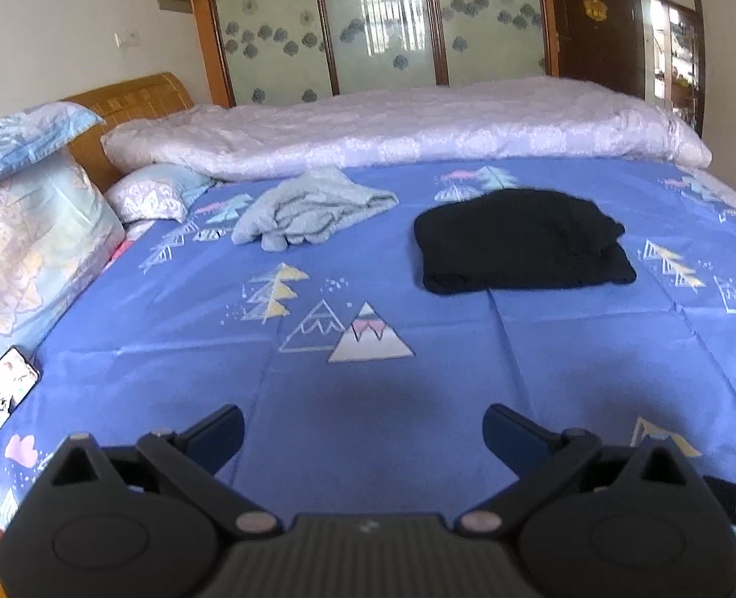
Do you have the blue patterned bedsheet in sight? Yes
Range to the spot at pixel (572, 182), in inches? 28.4 inches
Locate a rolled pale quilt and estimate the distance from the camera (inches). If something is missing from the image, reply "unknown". (410, 127), 37.0 inches
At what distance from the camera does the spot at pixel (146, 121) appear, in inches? 43.7 inches
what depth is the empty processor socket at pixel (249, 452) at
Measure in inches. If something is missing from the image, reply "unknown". unknown
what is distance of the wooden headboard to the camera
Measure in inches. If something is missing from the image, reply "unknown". 45.9 inches
